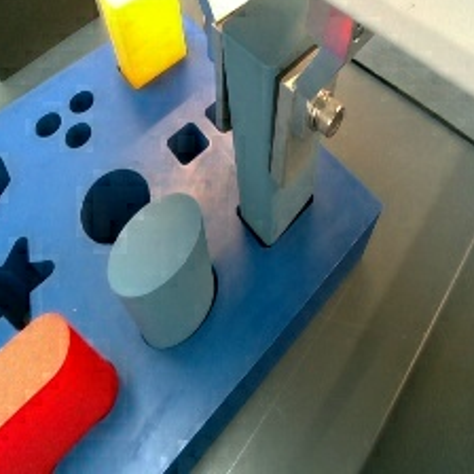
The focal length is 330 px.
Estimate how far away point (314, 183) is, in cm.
20.8
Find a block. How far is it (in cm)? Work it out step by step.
Location: (142, 17)
Edge pixels: (108, 33), (179, 10)
Apparent size = √((179 - 108)² + (33 - 10)²) = 75 px
Real size ≈ 5.2 cm
Distance = focal length · real size / apparent size = 330 · 5.2 / 75 = 22.9 cm
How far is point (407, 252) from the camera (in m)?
0.239
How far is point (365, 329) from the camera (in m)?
0.216
